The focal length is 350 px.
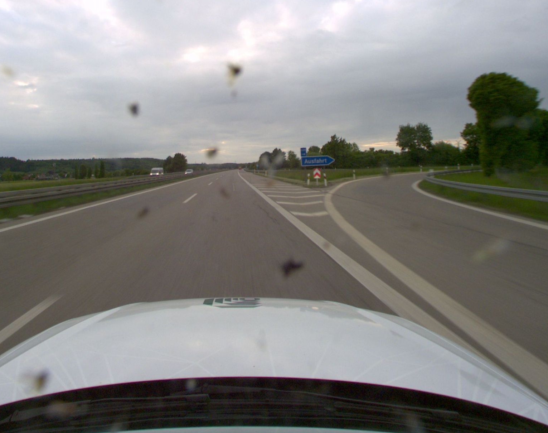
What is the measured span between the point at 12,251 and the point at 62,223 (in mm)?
3599

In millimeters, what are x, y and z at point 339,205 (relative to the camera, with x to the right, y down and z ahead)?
(2429, -499, 14183)

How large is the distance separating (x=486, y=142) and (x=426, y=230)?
1436 inches

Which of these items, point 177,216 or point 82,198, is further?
point 82,198

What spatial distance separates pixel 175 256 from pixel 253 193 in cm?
1469

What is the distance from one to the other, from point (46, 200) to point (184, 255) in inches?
415

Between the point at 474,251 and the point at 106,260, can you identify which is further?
the point at 474,251

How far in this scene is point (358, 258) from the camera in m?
6.08

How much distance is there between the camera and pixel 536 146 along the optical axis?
47650mm

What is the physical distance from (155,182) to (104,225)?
1079 inches

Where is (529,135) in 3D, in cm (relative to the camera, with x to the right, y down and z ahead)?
(3098, -1027, 4674)

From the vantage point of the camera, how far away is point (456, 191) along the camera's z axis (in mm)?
18167

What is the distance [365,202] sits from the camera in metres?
15.2

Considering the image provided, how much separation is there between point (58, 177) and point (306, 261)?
1951 inches

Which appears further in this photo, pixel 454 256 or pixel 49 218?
pixel 49 218

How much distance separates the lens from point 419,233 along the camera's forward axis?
8256mm

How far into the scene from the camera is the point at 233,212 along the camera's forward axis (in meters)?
12.1

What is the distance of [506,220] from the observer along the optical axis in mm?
10508

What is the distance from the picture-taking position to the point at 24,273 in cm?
488

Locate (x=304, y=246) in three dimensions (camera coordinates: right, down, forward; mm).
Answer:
(515, 536, 6906)

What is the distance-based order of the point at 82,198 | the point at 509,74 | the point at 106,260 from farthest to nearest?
the point at 509,74
the point at 82,198
the point at 106,260

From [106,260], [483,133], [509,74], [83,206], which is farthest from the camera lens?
[483,133]

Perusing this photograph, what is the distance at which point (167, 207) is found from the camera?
13263 millimetres
